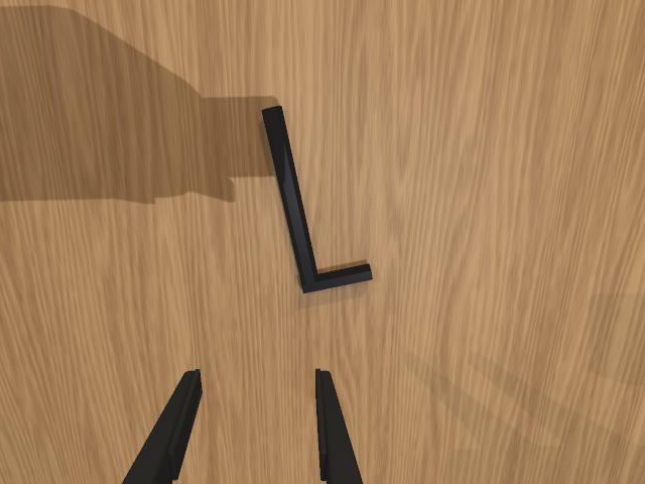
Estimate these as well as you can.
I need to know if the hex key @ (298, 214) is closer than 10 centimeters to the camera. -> No
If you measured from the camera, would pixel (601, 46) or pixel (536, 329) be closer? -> Pixel (601, 46)
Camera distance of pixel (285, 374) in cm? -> Approximately 23.6 centimeters
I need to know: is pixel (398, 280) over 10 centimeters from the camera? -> Yes
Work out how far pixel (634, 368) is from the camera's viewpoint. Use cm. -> Approximately 25.2 centimeters
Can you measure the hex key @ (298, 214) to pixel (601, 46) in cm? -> Approximately 14.5 centimeters
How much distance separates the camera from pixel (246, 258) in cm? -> Approximately 21.2 centimeters
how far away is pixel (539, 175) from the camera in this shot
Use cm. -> Approximately 21.0 centimeters
